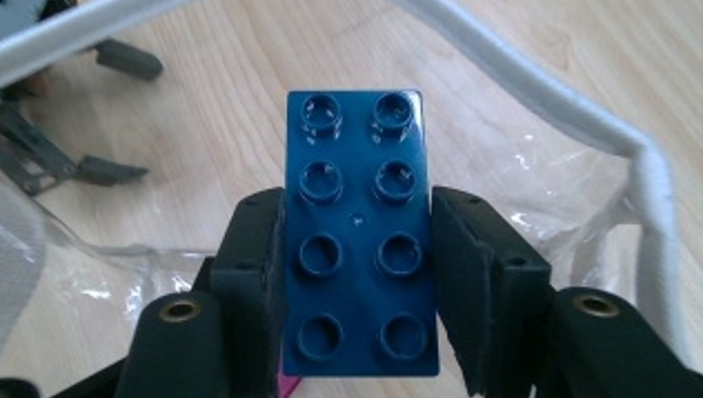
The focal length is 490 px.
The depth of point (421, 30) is 34.2 centimeters.
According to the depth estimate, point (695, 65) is 33.5 centimeters from the camera.
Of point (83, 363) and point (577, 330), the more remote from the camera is point (83, 363).
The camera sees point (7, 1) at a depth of 20.5 centimeters.
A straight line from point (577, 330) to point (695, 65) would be 35.0 centimeters long.
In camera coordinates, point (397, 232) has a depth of 10.5 centimeters.
